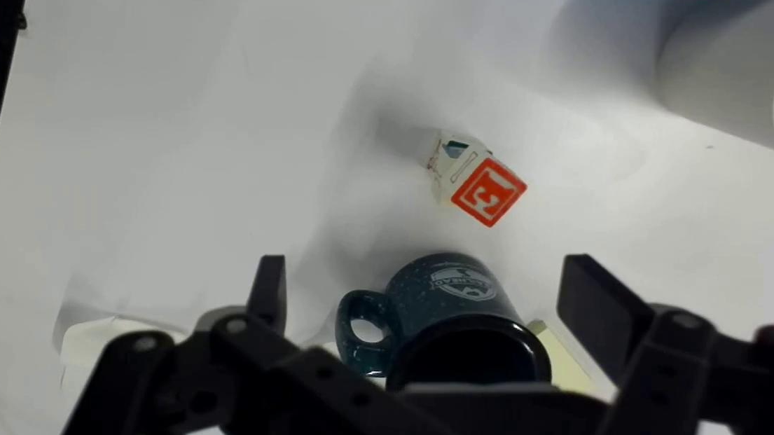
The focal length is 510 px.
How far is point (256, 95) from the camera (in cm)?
34.2
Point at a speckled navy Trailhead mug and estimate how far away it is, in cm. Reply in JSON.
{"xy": [424, 349], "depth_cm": 33.7}
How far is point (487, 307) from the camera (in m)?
0.310
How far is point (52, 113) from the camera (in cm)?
34.7
